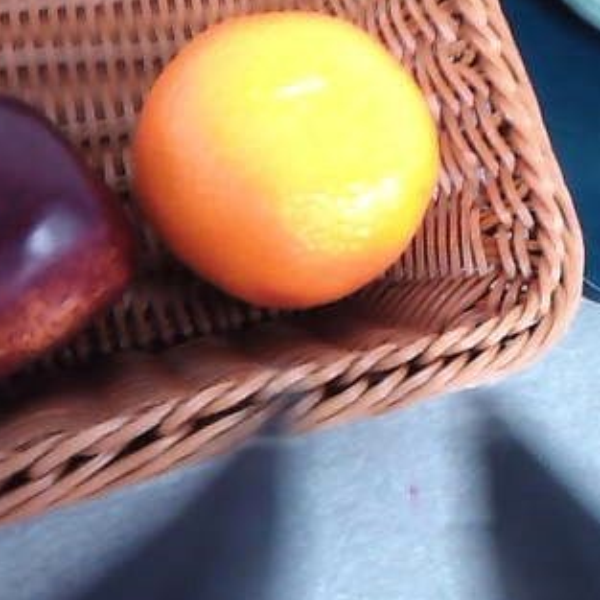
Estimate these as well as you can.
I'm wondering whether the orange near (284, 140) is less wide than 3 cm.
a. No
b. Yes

a

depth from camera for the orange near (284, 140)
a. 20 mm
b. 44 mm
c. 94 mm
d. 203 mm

d

